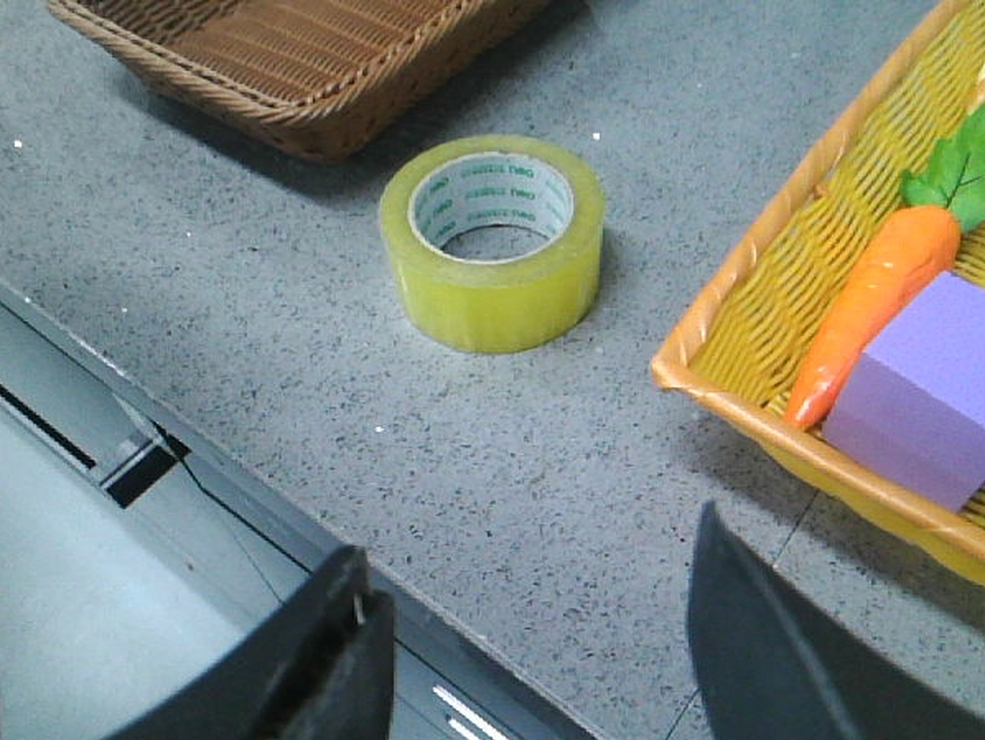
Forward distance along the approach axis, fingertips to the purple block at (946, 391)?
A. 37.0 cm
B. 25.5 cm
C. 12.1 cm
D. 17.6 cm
D.
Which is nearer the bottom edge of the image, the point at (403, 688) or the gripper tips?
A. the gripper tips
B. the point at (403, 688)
B.
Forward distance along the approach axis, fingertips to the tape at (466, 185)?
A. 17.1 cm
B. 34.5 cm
B.
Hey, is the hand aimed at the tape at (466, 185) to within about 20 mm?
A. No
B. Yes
A.
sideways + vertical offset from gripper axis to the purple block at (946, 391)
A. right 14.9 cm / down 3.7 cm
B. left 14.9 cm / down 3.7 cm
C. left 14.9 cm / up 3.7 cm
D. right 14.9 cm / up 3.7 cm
A.
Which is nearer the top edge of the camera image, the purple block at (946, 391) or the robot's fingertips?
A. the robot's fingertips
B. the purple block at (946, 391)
B.
